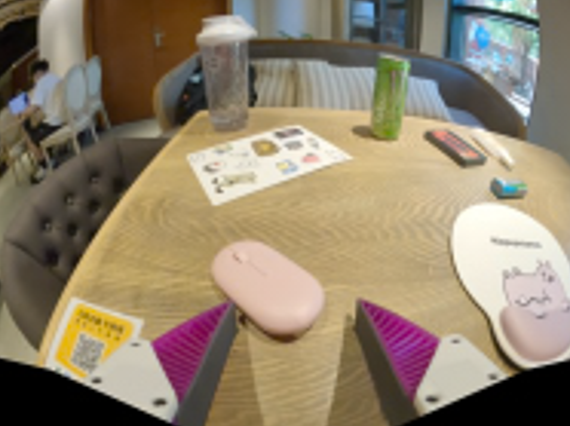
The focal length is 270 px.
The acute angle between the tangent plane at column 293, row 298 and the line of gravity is 89°.
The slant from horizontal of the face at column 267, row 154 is 1°.
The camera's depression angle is 40°.
